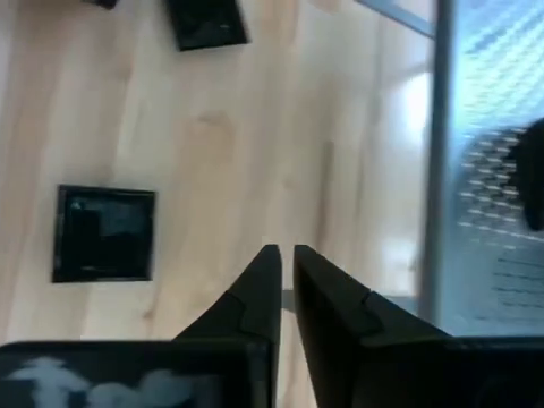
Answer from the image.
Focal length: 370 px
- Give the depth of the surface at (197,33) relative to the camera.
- about 28.7 cm
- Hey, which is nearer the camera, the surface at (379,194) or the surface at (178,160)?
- the surface at (178,160)
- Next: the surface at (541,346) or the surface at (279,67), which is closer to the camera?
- the surface at (541,346)
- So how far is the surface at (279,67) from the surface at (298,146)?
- about 7.3 cm
